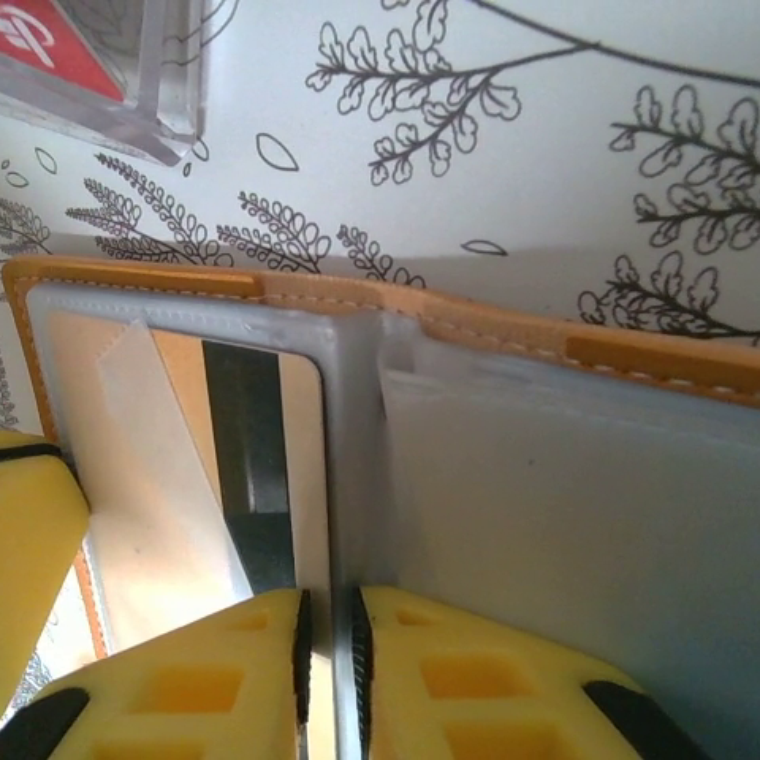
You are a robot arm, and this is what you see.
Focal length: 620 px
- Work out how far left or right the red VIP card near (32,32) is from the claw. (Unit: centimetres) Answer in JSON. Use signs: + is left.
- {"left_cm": 3.4}
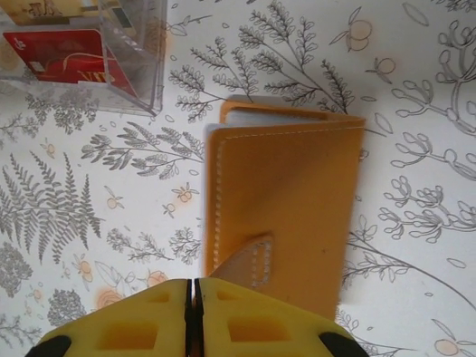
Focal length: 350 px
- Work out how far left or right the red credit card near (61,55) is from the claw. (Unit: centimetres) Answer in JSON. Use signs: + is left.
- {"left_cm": 7.8}
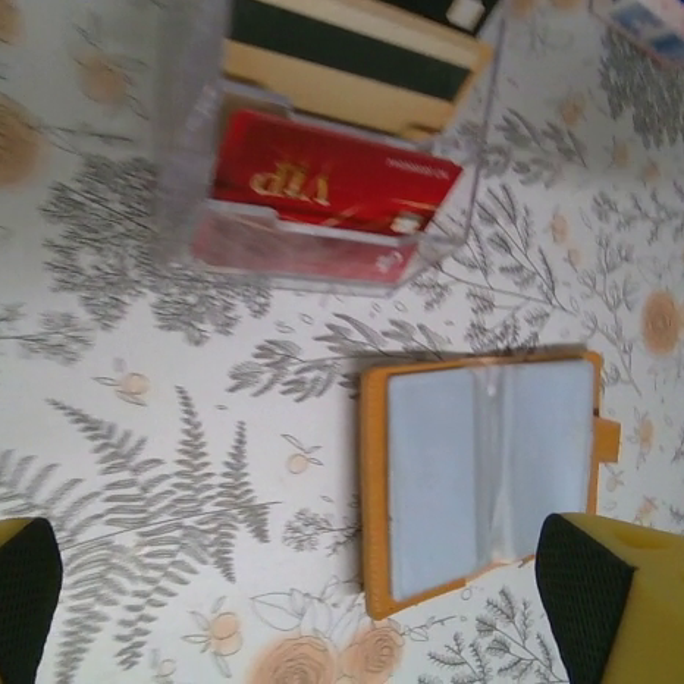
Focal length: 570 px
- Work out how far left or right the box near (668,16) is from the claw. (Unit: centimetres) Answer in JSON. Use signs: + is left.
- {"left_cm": -19.7}
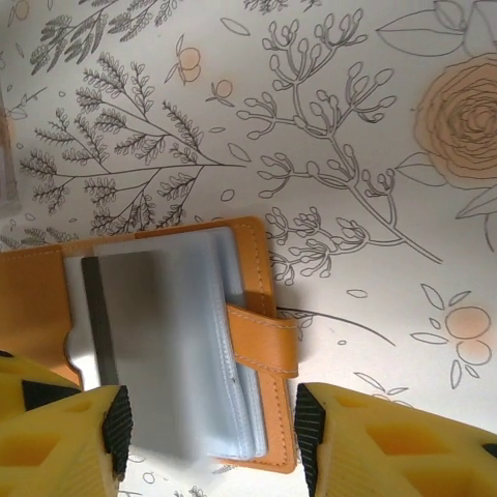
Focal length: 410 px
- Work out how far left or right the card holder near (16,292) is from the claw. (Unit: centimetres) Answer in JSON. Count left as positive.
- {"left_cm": 9.6}
